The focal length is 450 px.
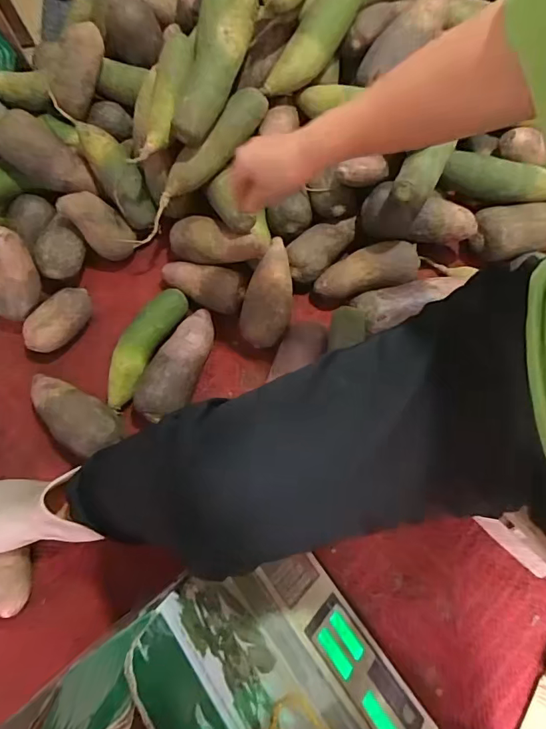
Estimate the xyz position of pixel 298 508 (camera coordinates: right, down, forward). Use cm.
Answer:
(1.6, 8.9, 28.1)

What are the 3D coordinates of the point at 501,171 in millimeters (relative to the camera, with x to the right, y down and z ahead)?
(325, -275, 652)

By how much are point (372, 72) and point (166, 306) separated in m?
0.436

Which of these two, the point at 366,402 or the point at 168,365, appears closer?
the point at 366,402

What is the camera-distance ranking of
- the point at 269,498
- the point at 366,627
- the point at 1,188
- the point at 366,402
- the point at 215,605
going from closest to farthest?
the point at 269,498
the point at 366,402
the point at 215,605
the point at 366,627
the point at 1,188

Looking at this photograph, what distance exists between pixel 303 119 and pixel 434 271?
1.016ft

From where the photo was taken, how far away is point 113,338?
0.719m

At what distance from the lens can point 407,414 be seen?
0.304 meters

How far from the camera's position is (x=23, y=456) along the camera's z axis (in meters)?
0.645

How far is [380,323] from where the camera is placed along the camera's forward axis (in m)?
0.638

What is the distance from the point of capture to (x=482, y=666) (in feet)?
2.014

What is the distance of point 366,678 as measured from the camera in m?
0.563

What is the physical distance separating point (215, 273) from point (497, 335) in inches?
16.75

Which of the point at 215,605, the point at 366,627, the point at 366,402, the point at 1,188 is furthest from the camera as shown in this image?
the point at 1,188

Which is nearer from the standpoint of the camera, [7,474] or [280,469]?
[280,469]

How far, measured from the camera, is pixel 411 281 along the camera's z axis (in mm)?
675

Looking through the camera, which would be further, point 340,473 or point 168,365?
point 168,365

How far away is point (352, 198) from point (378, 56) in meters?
0.186

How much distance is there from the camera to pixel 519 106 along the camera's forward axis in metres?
0.335

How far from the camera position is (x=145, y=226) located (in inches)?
27.89

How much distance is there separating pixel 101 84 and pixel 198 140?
0.291 metres

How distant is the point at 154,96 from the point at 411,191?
0.370 meters

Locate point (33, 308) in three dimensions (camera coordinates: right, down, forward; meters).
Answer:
(-0.363, -0.085, 0.668)
